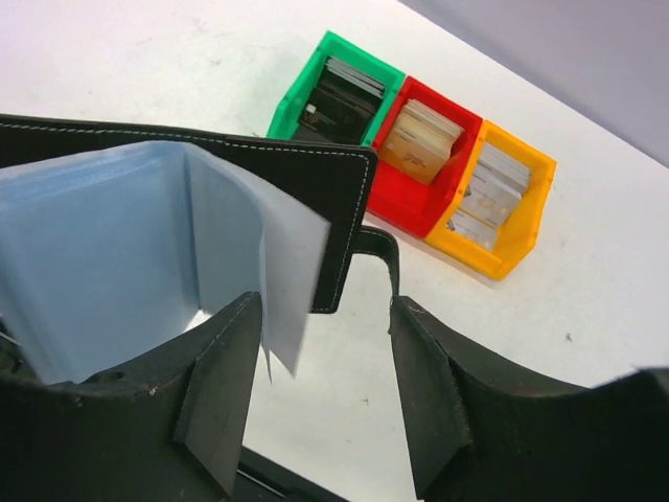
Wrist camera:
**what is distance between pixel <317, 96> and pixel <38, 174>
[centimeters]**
48.7 centimeters

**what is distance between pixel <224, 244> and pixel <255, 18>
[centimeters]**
57.0 centimeters

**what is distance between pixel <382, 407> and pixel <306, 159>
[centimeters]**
41.9 centimeters

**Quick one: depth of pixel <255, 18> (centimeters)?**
61.5 centimeters

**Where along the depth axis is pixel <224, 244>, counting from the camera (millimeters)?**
167 millimeters

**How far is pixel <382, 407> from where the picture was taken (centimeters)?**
50.1 centimeters

